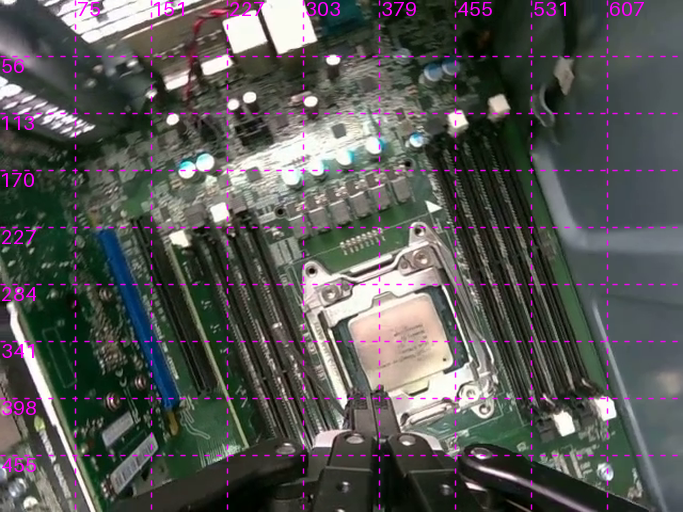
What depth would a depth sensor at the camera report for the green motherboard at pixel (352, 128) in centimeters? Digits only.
20.4
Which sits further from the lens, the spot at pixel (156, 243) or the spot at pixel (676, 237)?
spot at pixel (156, 243)
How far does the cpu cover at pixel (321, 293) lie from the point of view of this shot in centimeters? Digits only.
20.0
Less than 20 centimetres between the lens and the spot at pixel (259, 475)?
Yes
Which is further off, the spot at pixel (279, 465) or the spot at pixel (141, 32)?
spot at pixel (141, 32)
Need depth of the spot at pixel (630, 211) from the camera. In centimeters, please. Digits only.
15.9
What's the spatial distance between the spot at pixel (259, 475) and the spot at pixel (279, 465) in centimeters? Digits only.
0.5
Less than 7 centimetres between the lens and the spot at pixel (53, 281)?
No
